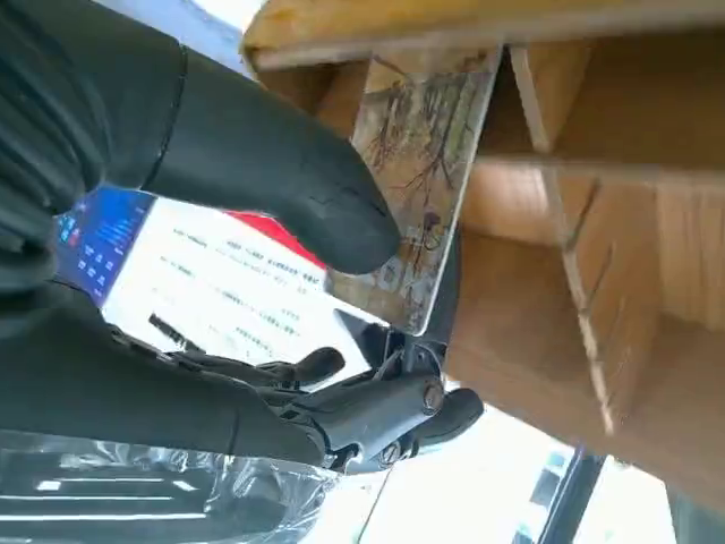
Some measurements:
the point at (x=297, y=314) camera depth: 3580 millimeters
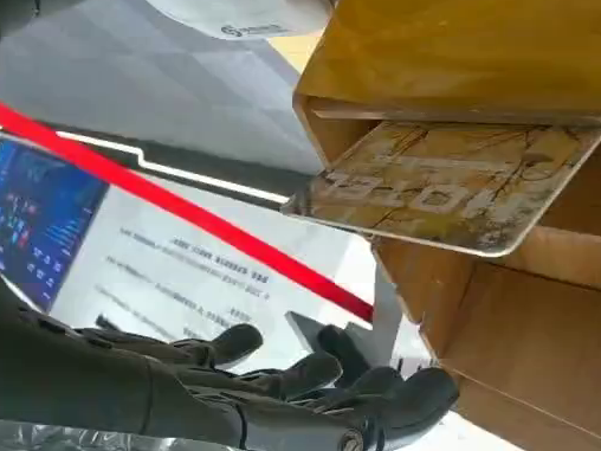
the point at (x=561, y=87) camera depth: 96 millimeters
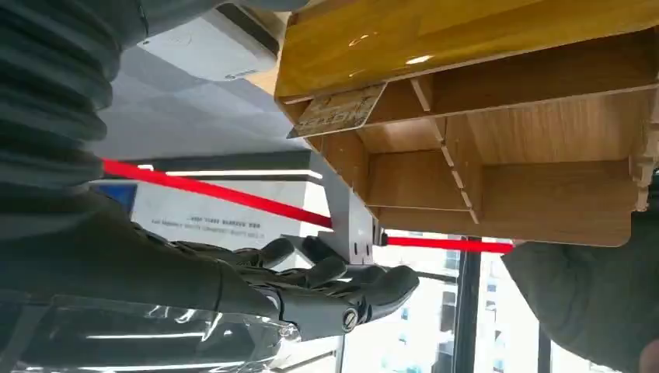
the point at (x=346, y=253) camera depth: 1327 millimeters
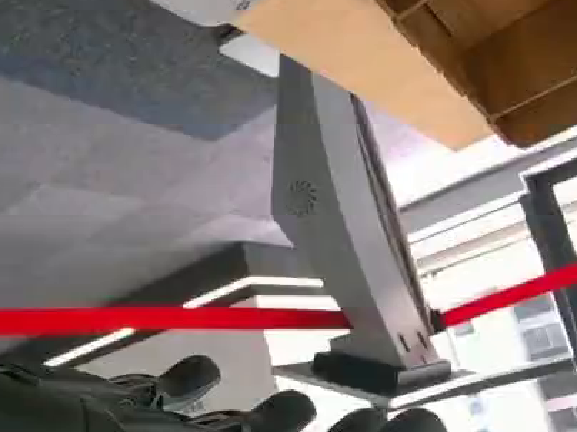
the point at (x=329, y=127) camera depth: 1594 millimeters
